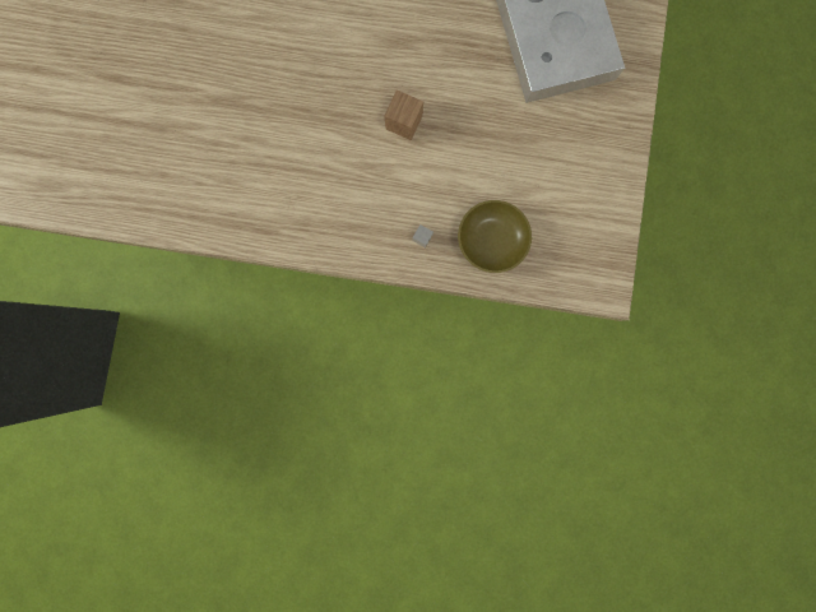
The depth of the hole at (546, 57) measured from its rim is 0.3 inches.
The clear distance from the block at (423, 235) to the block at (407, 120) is 4.6 inches.
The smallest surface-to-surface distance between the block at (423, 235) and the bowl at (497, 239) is 1.2 inches.
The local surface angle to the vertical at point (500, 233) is 90 deg.
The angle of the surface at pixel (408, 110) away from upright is 90 deg.
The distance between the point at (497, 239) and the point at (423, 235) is 3.8 inches.
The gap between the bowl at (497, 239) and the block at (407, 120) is 4.8 inches.
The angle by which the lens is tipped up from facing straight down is 4 deg.
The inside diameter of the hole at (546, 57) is 0.6 inches.
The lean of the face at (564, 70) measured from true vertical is 90 deg.
